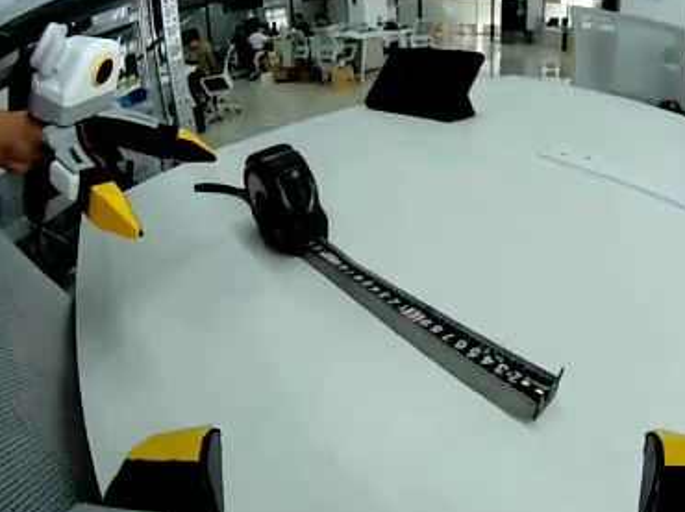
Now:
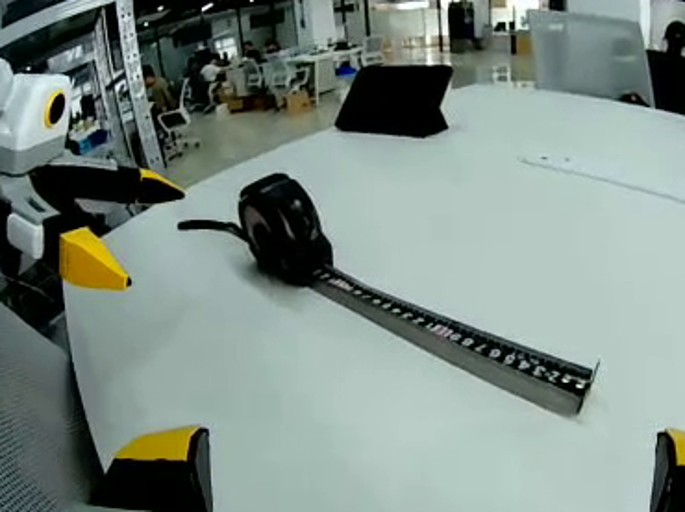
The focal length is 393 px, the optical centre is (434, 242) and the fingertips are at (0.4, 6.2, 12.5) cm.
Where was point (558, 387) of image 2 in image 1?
[516, 389]
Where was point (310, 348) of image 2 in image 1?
[294, 321]
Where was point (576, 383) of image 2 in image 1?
[536, 387]
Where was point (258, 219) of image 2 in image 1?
[259, 186]
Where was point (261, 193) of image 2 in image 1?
[263, 161]
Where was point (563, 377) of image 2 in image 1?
[524, 380]
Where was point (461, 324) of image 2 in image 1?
[435, 310]
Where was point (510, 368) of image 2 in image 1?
[472, 362]
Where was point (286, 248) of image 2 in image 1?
[282, 217]
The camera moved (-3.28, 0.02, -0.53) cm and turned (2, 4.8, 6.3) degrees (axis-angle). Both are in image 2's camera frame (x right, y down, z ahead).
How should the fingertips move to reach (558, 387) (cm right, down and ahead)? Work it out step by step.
Same point in image 1: (516, 389)
Lens distortion: large, but it has little effect on this depth
Without the rotation = (516, 389) rotated by (-2, -4.8, -6.3) degrees = (499, 394)
Shift in x = 499 - 558 = -59 px
Pixels from centre = 499 - 434 = 65 px
Depth = (focal length * move right - pixels from centre * move ahead) / shift = (393 * (-3.28) - 65 * (-0.53)) / (-59) = (-1289.04 - (-34.45)) / (-59) = -1254.59 / (-59) = 21.3 cm
Right of the camera ~ 7.3 cm
Down from the camera ~ 8.6 cm
From the fingertips = (right, down, depth) - fingertips = (7.3, 8.6, 21.3) - (0.4, 6.2, 12.5) = (6.9, 2.4, 8.8) cm
Between the fingers? no
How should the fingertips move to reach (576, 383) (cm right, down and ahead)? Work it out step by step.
Same point in image 1: (536, 387)
Lens distortion: too large to triangulate
Estimated depth ~ 20.6 cm
Right of the camera ~ 8.2 cm
Down from the camera ~ 8.1 cm
From the fingertips = (right, down, depth) - fingertips = (8.2, 8.1, 20.6) - (0.4, 6.2, 12.5) = (7.8, 1.9, 8.1) cm
Between the fingers? no
